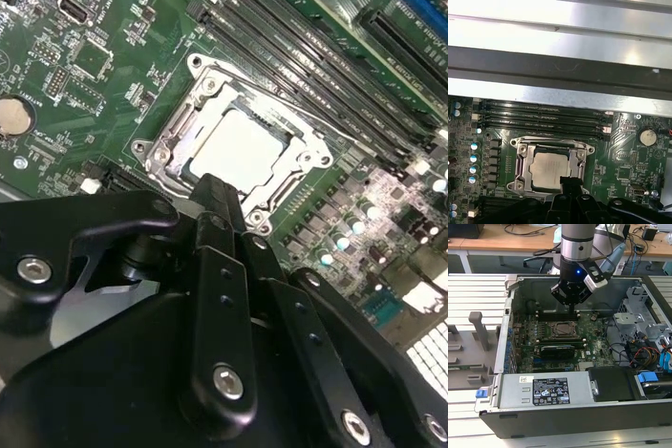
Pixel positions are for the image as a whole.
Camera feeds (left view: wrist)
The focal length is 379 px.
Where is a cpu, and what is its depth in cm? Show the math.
Pixel: (243, 146)
Edges: (209, 136), (267, 179)
Apparent span = √((267 − 209)² + (179 − 136)²) = 72 px
True span ≈ 4.3 cm
Depth = focal length × true span ÷ apparent span = 379 × 4.3 ÷ 72 = 22.6 cm
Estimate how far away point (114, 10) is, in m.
0.189
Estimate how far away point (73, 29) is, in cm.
19.2
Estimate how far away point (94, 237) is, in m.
0.090
